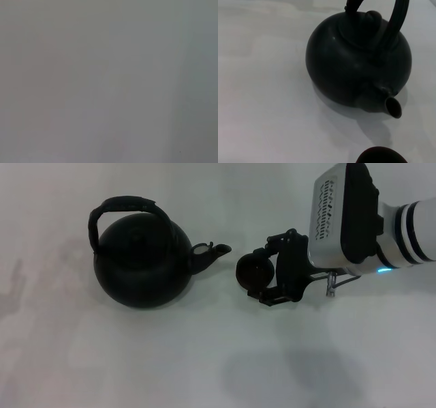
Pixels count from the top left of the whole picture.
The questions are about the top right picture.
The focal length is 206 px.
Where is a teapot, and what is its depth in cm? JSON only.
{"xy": [354, 64], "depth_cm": 20.0}
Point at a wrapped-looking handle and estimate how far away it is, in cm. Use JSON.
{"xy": [397, 15], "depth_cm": 17.2}
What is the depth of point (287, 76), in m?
0.274
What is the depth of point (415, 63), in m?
0.338
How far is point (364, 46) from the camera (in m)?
0.202
